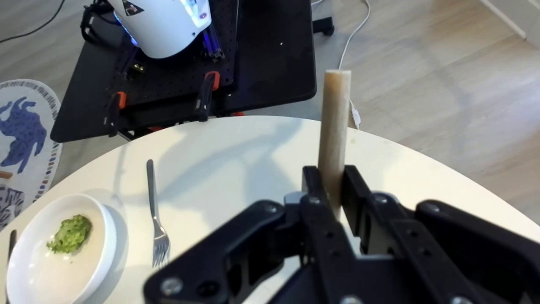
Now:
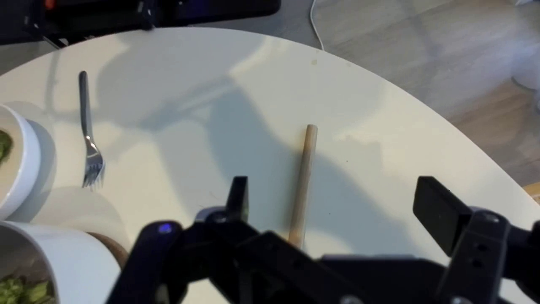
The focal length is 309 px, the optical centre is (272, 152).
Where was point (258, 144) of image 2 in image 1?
hidden
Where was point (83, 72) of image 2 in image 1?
[150, 160]
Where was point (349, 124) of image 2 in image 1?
hidden
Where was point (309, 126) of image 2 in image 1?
hidden
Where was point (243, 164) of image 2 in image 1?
hidden
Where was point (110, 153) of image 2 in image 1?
[174, 232]
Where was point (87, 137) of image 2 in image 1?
[154, 217]
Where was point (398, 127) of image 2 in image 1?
[438, 198]
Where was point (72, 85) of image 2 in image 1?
[140, 172]
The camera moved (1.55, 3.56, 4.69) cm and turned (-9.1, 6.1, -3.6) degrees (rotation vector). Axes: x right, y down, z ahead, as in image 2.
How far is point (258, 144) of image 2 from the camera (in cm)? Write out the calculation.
Match in image 1: hidden, so can't triangulate
Depth ≈ 38.8 cm
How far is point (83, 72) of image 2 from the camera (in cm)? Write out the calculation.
Match in image 1: (150, 160)
Lens distortion: small
Without the rotation = (150, 160) rotated by (9.1, -6.1, 3.6) degrees = (110, 101)
Shift in y = 101 − 72 = 29 px
Pixels from centre = 101 − 152 = -51 px
Depth = (focal length × move down − pixels from centre × move ahead) ÷ shift = (309 × 3.56 − (-51) × 4.69) ÷ 29 = (1100.04 − (-239.19)) ÷ 29 = 1339.23 ÷ 29 = 46.2 cm
